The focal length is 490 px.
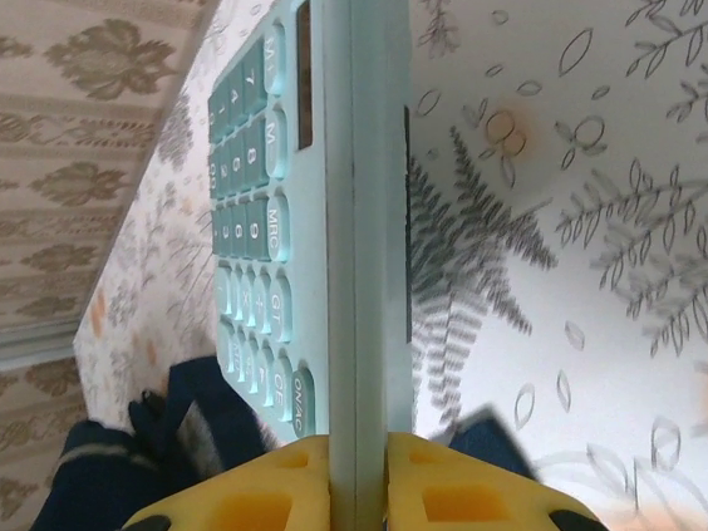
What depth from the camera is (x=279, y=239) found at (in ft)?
0.388

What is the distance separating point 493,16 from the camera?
5.04 inches

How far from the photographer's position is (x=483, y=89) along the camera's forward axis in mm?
133

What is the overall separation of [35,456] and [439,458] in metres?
0.704

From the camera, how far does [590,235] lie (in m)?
0.115

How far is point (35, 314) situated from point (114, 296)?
249mm

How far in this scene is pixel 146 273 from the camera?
0.365 meters

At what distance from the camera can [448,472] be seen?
0.241 feet

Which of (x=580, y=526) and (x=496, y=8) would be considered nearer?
(x=580, y=526)

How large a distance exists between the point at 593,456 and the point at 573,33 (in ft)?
0.335

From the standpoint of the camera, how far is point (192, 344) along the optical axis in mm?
311

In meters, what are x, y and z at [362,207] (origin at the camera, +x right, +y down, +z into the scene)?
(0.001, -0.008, 0.068)

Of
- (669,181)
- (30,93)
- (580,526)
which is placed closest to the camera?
(580,526)

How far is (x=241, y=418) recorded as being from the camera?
0.844ft

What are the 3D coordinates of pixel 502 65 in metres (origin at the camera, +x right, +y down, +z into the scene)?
(0.039, -0.052, 0.128)

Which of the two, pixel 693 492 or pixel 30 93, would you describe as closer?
pixel 693 492
